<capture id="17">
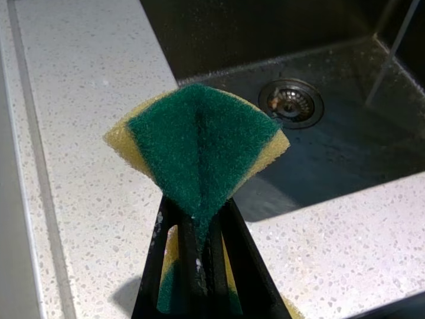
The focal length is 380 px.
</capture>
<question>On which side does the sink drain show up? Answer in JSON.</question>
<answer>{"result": "right"}</answer>
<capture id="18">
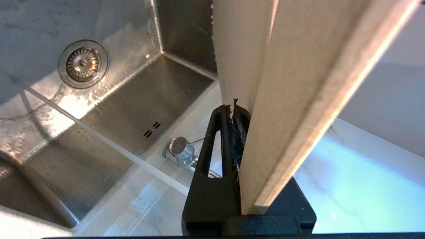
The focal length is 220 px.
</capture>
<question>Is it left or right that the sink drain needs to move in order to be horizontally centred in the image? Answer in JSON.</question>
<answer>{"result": "right"}</answer>
